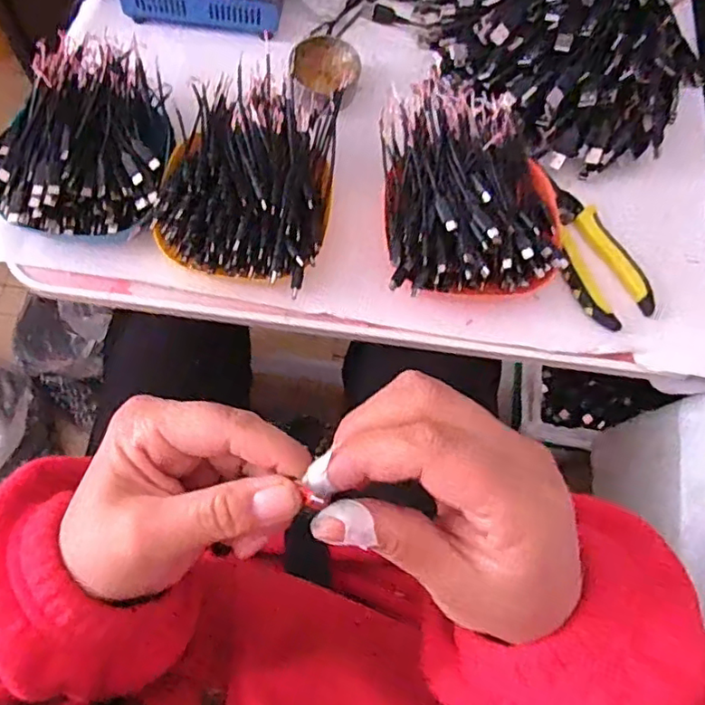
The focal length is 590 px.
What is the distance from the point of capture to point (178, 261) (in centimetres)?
45.0

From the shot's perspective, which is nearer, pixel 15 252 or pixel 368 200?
pixel 15 252

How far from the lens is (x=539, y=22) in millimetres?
518

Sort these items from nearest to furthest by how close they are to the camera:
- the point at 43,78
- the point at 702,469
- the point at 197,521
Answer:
the point at 197,521 < the point at 43,78 < the point at 702,469

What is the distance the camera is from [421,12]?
23.18 inches

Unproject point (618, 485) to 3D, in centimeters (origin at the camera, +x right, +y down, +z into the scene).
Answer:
(26.4, 13.5, 62.9)

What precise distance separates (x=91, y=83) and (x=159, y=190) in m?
0.114

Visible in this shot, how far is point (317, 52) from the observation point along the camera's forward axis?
21.27 inches

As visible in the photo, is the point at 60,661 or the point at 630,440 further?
the point at 630,440

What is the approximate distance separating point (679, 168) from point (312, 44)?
13.26 inches

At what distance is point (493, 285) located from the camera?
1.566ft

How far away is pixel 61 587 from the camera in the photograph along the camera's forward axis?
21.7 centimetres

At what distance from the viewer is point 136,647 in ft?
0.786

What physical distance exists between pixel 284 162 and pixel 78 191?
0.159 metres

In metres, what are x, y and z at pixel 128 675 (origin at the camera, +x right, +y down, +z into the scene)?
(-0.097, 0.139, 0.242)

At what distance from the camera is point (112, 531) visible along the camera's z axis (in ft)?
0.700

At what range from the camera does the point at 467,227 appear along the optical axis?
0.450m

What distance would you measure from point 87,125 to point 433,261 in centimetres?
29.1

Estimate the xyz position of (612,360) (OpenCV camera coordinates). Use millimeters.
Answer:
(202, 7, 493)

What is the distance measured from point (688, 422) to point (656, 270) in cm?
13.4

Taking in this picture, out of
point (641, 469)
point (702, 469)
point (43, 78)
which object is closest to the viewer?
point (43, 78)

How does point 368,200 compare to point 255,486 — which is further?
point 368,200

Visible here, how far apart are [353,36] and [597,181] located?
10.26 inches
